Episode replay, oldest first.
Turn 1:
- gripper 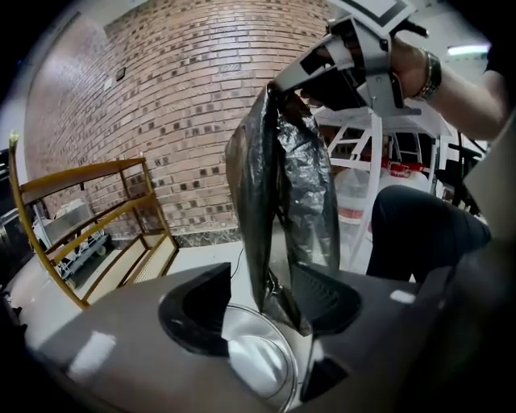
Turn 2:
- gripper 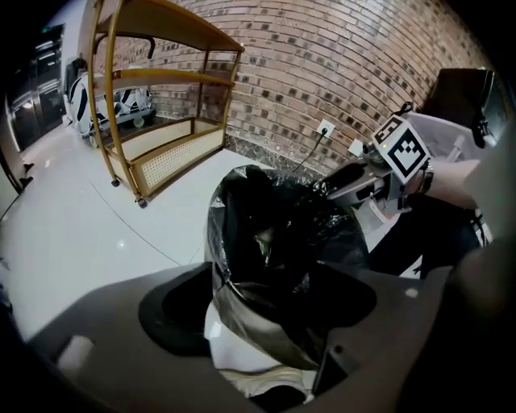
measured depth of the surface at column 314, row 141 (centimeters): 68.7
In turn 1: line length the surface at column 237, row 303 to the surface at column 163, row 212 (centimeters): 73.0
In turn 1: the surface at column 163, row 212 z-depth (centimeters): 70.7
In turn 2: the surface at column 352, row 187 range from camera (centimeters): 17.4
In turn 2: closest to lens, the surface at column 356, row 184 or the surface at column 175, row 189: surface at column 356, row 184
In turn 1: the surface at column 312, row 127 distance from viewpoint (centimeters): 12.6
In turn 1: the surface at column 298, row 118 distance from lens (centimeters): 12.7
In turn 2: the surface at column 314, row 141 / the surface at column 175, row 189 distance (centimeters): 82.7
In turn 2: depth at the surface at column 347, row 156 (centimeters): 67.8
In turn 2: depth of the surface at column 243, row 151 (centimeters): 84.4
